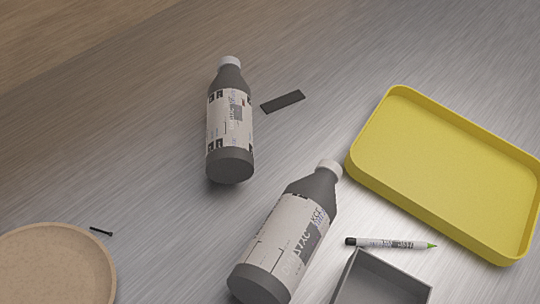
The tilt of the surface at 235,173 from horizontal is 90 deg.
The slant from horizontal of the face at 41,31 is 90 deg.
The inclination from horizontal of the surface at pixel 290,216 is 17 deg.
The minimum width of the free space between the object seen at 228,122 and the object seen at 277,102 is 24 mm.
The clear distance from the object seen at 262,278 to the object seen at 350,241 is 28 mm.
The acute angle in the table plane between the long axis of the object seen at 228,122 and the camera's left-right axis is 87 deg.
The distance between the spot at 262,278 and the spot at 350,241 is 140 mm.
